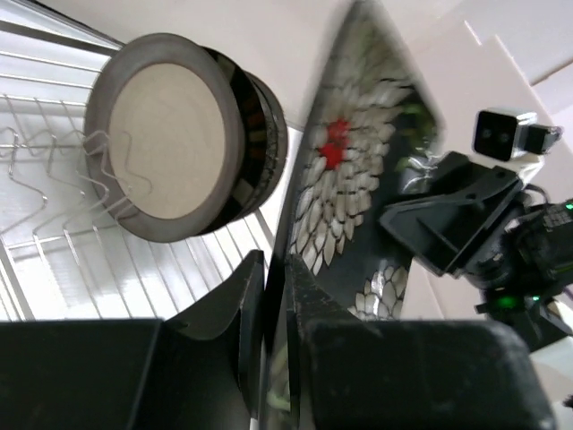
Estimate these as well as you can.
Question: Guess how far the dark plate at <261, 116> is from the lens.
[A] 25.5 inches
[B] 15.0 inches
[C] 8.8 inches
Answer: [B]

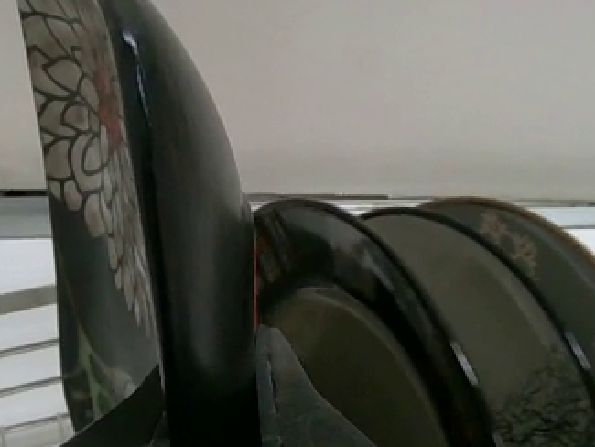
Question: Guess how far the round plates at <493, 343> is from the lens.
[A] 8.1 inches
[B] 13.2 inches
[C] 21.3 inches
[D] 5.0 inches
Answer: [A]

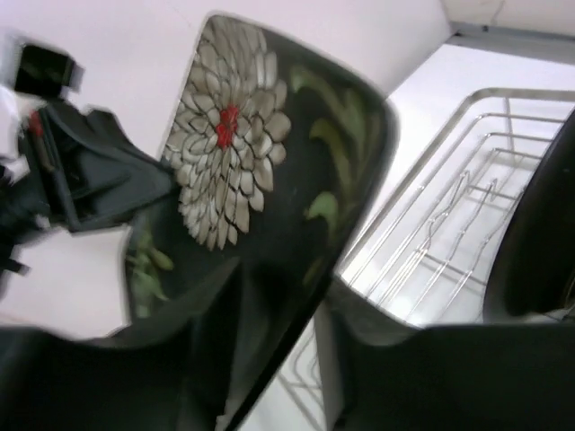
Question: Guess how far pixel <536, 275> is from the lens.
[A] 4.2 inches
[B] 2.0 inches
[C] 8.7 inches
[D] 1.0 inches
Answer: [C]

